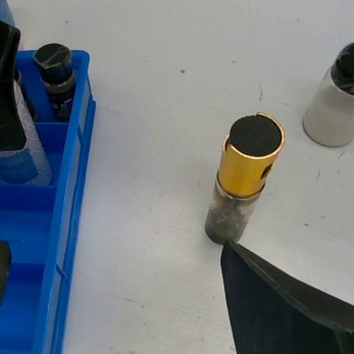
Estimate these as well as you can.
Of the yellow dark-capped bottle near x=248, y=174 and the whitish black-capped bottle near x=345, y=83, the manipulator's fingertips sit nearer to the yellow dark-capped bottle.
